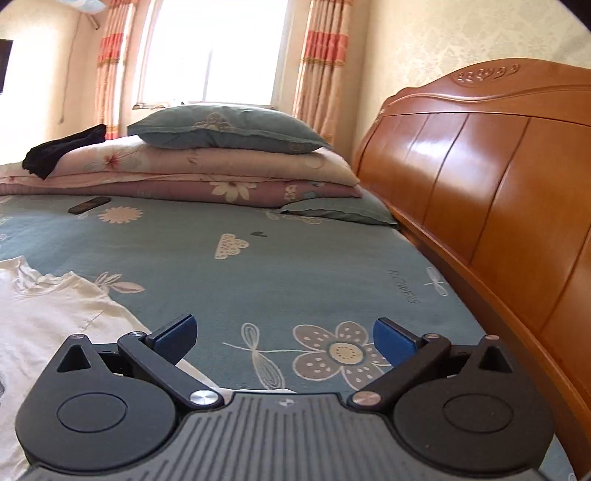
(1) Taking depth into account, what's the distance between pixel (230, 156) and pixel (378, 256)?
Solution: about 0.576 metres
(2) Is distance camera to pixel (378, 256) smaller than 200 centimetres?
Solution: yes
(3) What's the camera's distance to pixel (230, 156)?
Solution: about 0.878 metres
